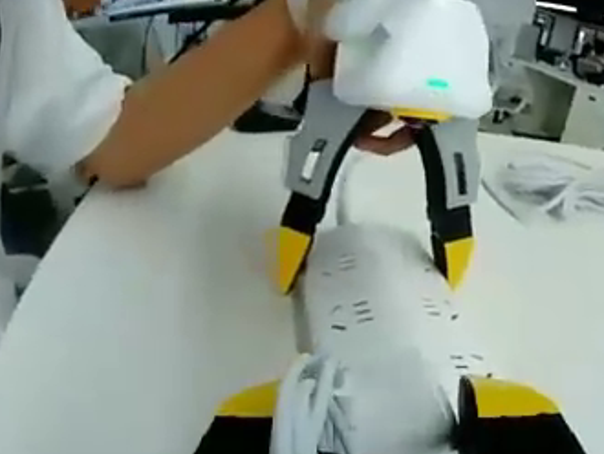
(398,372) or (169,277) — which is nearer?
(398,372)

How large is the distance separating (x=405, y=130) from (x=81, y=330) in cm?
24.5

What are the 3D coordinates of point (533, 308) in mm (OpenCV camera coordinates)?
(169, 63, 246)

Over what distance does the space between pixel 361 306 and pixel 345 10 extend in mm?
149

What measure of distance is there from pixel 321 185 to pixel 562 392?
7.61 inches

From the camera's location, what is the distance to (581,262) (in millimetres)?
295

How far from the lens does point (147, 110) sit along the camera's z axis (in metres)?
0.30

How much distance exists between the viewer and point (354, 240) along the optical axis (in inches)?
10.15

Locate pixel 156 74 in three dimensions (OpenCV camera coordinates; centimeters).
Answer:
(-13.3, -12.9, 30.3)

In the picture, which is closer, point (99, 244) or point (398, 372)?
point (398, 372)

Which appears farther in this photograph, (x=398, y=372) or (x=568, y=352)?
(x=568, y=352)

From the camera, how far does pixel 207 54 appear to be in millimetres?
265

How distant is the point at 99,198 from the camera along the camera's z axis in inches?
13.89

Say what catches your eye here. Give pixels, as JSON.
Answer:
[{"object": "loose white cable", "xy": [573, 185]}]

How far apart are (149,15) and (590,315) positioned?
75.6cm

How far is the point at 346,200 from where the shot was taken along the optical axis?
14.63 inches

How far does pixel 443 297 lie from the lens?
215 millimetres

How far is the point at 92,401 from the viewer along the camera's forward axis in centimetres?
17.4
